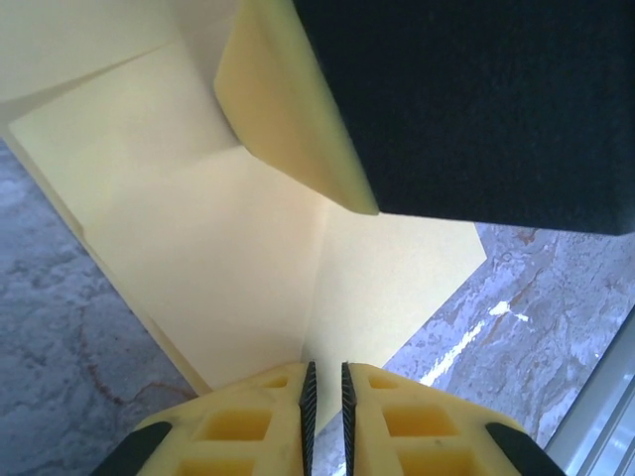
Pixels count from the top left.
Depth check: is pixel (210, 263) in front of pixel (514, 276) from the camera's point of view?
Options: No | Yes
Yes
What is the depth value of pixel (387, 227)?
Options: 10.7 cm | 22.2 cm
10.7 cm
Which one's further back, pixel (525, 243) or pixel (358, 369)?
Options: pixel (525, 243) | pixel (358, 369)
pixel (525, 243)
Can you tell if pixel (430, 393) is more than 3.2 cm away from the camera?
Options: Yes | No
Yes
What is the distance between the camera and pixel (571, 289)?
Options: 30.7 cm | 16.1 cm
16.1 cm
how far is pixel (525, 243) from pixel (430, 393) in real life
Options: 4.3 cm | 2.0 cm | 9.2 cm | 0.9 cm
9.2 cm
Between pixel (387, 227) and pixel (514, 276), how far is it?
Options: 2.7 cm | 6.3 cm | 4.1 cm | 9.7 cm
6.3 cm
